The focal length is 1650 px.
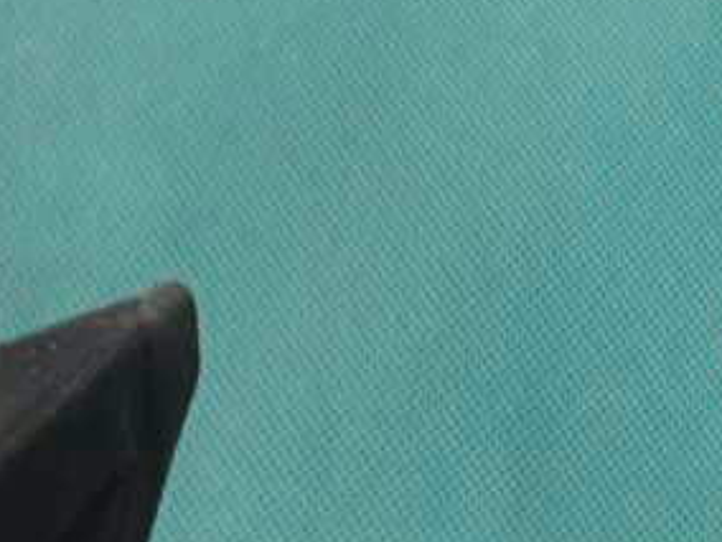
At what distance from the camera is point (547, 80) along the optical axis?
0.268m

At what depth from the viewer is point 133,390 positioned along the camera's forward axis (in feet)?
0.443

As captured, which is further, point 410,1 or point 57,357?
point 410,1

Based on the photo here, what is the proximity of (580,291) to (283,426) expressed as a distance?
0.170 ft

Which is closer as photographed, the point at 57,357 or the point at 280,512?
the point at 57,357

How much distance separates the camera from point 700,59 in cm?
27.3

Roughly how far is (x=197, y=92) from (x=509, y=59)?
0.167 feet

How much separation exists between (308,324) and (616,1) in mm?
76

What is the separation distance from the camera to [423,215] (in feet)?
0.852

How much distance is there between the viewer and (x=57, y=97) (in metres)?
0.255

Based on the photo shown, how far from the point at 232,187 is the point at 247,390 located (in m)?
0.032

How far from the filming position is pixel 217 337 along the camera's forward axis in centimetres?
25.0

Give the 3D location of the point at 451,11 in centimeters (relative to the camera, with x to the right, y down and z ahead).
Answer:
(1.5, -4.2, 26.9)

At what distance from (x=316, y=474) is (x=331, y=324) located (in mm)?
23

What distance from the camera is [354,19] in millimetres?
266

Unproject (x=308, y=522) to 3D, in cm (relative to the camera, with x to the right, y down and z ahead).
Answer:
(-0.8, 3.7, 24.6)

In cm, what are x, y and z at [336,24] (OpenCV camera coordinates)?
(-0.4, -4.0, 26.5)

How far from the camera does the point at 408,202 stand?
10.22 inches

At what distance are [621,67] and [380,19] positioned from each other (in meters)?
0.041

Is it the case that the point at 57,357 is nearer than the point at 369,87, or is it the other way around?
the point at 57,357

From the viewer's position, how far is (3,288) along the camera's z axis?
0.811 feet
